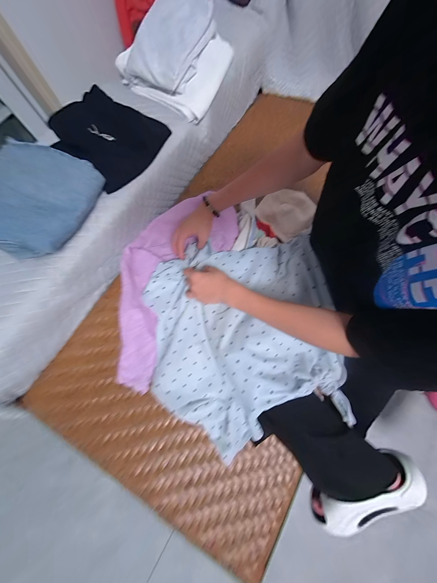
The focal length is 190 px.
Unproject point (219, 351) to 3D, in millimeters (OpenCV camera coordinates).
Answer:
(2, 136, 419)

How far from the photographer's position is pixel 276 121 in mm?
728

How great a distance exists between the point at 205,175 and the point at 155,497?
35.56 inches

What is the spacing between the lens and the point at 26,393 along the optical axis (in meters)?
0.468

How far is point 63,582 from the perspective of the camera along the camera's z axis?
72.9 centimetres

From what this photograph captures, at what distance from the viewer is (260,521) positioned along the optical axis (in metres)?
0.425

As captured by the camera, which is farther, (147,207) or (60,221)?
(147,207)

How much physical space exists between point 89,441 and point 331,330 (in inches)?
23.42

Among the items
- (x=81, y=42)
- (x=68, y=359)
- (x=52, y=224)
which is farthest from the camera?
(x=81, y=42)

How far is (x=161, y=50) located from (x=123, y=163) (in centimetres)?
31.9

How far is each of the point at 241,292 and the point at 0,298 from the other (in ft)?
1.593

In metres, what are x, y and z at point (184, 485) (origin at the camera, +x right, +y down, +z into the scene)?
(-0.078, 0.452, 0.434)

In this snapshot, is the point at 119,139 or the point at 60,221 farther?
the point at 119,139

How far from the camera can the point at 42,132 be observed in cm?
101.2

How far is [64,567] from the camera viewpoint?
0.733 m

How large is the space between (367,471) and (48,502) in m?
1.201

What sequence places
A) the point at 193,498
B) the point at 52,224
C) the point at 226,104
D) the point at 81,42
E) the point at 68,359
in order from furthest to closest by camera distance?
1. the point at 81,42
2. the point at 226,104
3. the point at 68,359
4. the point at 193,498
5. the point at 52,224

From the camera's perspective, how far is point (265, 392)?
0.384 meters

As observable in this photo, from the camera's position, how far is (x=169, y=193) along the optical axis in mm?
587

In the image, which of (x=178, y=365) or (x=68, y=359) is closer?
(x=178, y=365)

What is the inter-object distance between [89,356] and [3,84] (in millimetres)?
1326

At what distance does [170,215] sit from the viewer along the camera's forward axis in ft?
1.864

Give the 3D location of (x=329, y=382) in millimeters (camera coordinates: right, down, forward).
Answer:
(261, 216, 439)
